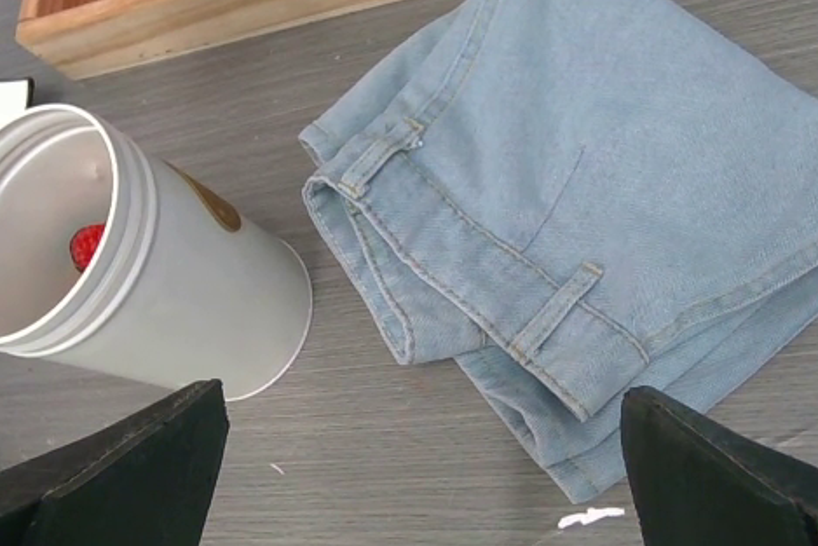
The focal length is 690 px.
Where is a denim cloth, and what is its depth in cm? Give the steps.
Position in the image: (572, 199)
Edge pixels: (410, 363), (745, 52)
Size in the image = sqrt((745 - 410)^2 + (363 - 52)^2) = 457 px
Real size: about 22.0 cm
Depth = focal length * real size / size in the image = 690 * 22.0 / 457 = 33.2 cm
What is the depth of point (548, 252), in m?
0.342
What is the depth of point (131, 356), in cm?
30.5
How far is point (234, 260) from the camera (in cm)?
32.8
